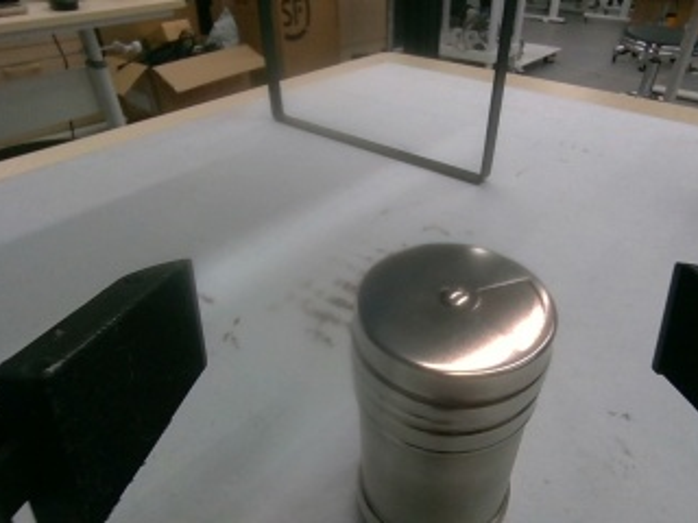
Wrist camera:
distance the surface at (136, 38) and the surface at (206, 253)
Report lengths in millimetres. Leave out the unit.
2347
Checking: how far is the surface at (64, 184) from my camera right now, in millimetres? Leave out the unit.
318
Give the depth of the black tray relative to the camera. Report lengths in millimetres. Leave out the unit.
can't see any black tray
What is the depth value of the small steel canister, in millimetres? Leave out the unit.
79
